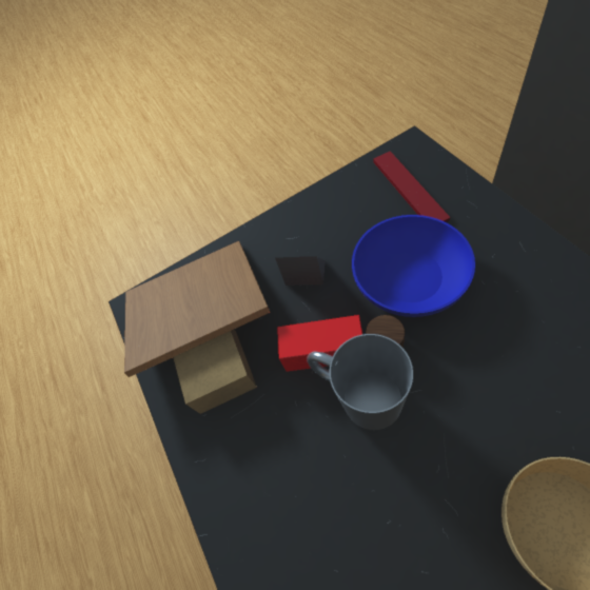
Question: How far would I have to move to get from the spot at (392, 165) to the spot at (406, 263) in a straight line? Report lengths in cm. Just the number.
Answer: 17.2

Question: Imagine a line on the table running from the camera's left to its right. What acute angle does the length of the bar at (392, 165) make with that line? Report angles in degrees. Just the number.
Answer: 66

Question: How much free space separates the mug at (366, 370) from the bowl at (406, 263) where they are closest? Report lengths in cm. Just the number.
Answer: 5.9

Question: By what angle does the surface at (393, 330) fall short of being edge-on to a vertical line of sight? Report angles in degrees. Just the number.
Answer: 90

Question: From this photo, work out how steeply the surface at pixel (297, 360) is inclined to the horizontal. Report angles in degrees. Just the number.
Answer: 88

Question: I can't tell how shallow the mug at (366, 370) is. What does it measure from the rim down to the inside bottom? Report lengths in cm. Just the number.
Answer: 8.8

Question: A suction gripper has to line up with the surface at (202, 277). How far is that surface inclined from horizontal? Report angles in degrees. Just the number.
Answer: 19

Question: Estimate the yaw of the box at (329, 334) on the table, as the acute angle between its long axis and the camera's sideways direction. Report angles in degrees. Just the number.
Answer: 4

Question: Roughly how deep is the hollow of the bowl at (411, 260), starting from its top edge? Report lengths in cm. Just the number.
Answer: 3.3

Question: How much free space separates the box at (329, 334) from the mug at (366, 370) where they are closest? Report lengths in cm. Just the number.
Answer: 0.8

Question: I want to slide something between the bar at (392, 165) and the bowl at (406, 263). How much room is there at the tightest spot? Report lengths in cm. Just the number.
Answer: 2.0

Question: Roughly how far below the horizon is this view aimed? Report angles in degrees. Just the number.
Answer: 58

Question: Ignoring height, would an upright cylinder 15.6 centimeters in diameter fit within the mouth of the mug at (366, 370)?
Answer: no

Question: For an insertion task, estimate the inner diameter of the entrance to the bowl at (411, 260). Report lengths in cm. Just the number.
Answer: 13.3

